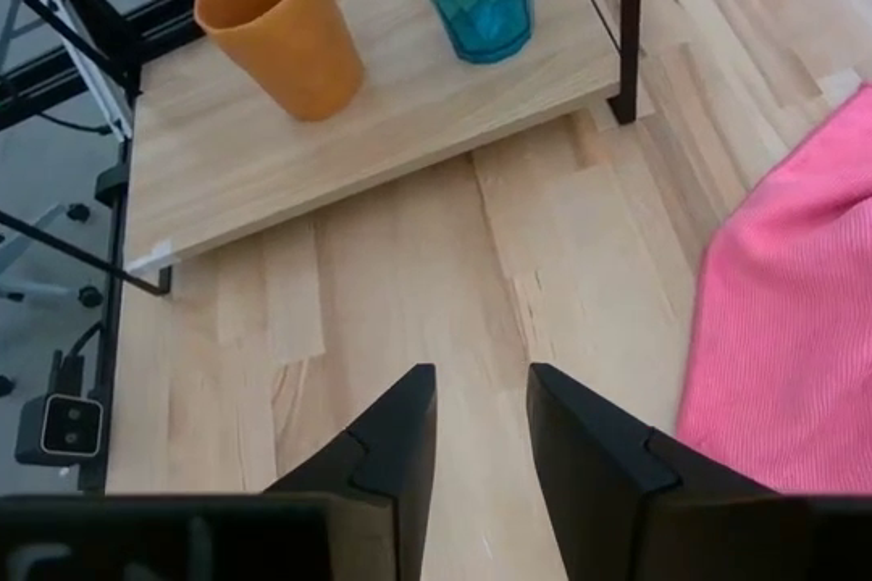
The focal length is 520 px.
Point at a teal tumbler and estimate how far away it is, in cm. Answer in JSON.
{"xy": [488, 25], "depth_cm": 34.7}
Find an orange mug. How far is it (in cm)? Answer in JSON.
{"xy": [285, 37], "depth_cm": 32.8}
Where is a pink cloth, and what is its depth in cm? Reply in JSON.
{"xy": [822, 402], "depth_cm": 26.1}
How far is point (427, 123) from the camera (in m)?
0.373
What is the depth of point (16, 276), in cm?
181.4
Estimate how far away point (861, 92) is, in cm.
32.8
